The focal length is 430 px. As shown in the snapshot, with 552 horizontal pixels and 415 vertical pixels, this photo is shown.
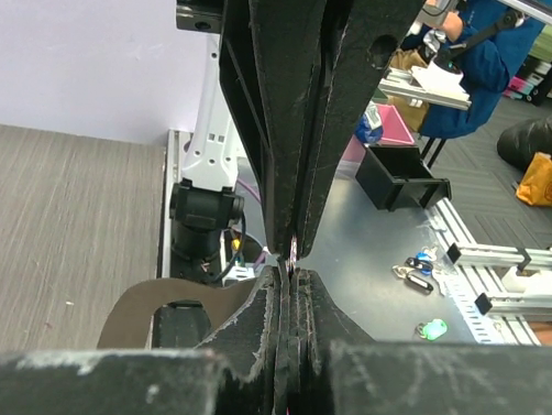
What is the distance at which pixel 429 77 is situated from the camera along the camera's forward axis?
53.50 inches

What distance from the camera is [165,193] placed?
2.339ft

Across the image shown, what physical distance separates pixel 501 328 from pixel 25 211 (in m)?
0.738

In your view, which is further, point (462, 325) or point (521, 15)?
point (521, 15)

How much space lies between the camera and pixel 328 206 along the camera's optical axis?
0.794 m

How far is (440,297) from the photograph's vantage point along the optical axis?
68.6 cm

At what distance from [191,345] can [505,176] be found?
3.077 meters

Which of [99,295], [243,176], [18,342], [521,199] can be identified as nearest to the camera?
[18,342]

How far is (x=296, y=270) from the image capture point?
0.133 meters

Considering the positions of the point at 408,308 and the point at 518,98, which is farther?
the point at 518,98

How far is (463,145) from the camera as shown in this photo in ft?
10.540

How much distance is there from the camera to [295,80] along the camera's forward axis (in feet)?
0.402

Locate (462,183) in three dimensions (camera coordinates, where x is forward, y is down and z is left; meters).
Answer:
(2.749, -0.158, -1.214)

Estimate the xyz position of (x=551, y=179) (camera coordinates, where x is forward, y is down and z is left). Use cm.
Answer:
(276.8, -18.5, -183.7)

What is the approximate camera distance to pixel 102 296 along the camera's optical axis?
0.539 meters

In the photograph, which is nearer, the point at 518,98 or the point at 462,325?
the point at 462,325

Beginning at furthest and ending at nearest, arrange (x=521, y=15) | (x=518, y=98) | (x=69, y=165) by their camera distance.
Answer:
(x=518, y=98) > (x=521, y=15) > (x=69, y=165)

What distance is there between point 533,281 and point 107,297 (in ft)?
2.424

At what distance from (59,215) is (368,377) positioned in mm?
665

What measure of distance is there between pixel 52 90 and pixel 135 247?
13.27 inches

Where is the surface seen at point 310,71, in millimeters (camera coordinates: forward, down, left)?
(122, -38, -10)

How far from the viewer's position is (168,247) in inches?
24.19

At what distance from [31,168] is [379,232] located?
0.580 m
